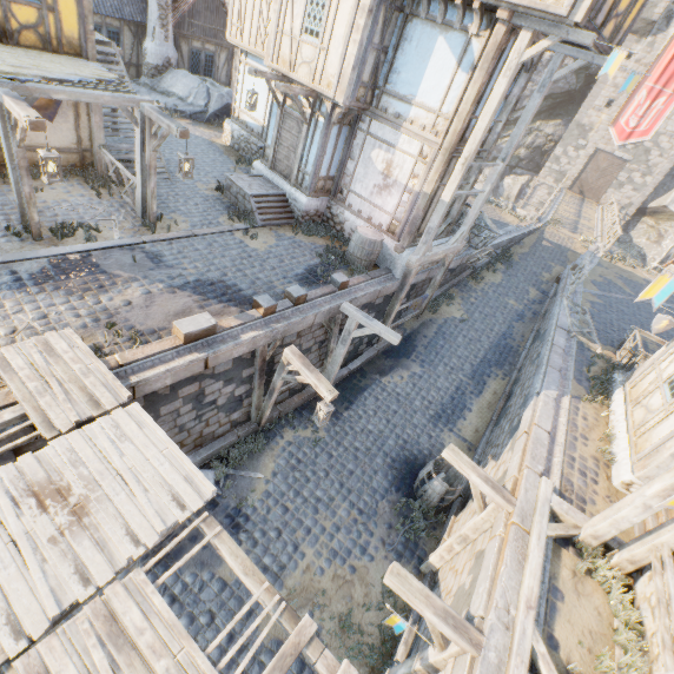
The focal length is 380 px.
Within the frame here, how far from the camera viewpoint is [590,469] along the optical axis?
8.34 meters

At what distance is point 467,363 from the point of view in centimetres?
1458

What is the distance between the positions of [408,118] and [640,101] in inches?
1368

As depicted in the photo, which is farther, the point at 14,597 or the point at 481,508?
the point at 481,508

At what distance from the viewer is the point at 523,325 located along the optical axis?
663 inches

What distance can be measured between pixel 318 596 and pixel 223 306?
6.48 meters

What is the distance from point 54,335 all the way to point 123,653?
4928 millimetres

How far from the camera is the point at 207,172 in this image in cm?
1447

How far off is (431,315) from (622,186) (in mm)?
32257

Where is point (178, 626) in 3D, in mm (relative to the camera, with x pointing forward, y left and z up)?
(4012, 1709, -3102)

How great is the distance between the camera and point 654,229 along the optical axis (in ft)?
116

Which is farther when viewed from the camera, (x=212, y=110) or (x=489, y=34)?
(x=212, y=110)

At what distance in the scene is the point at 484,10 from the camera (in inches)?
347

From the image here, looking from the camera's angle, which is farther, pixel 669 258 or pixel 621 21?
pixel 669 258

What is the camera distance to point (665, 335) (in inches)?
621

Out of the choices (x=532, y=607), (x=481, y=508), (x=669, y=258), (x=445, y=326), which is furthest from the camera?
(x=669, y=258)

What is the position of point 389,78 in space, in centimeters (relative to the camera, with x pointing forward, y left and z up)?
(1075, -147, 738)

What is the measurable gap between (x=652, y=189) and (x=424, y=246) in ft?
118

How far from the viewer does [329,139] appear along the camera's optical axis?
11.9 metres

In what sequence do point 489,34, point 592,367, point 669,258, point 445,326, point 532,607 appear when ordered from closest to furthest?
point 532,607, point 489,34, point 592,367, point 445,326, point 669,258

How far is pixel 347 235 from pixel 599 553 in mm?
10616

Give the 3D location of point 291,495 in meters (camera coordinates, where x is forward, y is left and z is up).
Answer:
(9.26, 1.14, -3.89)

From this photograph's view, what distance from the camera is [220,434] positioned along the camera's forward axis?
934cm
